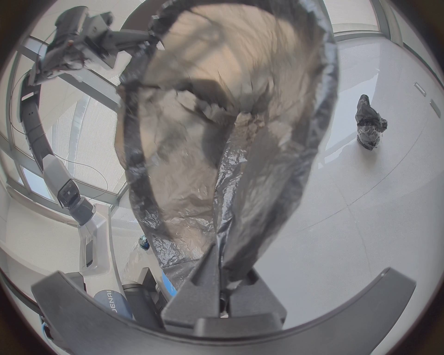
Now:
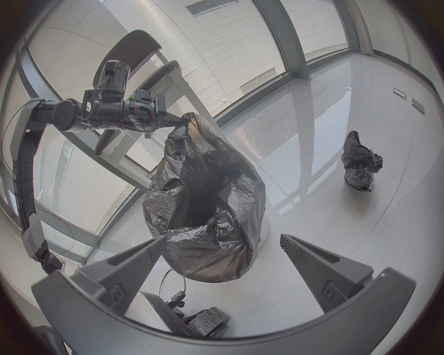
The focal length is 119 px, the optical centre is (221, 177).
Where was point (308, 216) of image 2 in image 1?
[323, 161]
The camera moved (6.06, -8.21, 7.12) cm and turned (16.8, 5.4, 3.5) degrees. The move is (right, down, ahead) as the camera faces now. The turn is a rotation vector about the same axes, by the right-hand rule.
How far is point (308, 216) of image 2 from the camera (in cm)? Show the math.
Same point in image 1: (323, 161)
Lens distortion: too large to triangulate
Depth: about 28.3 cm
